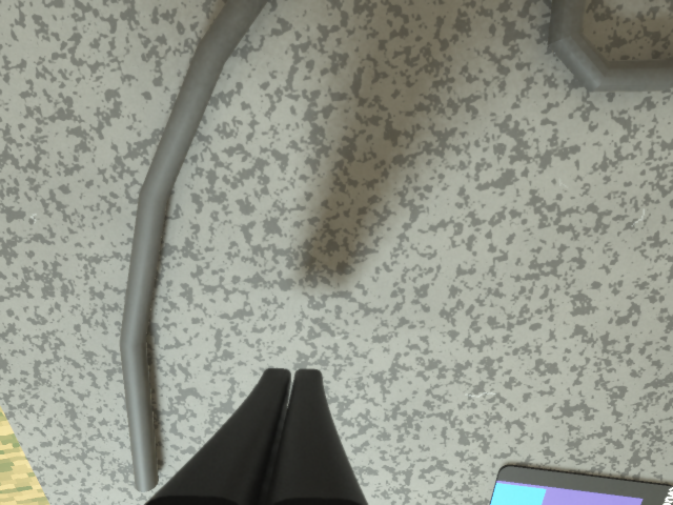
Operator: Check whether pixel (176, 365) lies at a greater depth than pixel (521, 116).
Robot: Yes
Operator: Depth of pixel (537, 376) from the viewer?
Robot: ~11.5 cm
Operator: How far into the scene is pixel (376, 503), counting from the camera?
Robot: ~13.0 cm
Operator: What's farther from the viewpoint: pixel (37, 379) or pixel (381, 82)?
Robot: Pixel (37, 379)
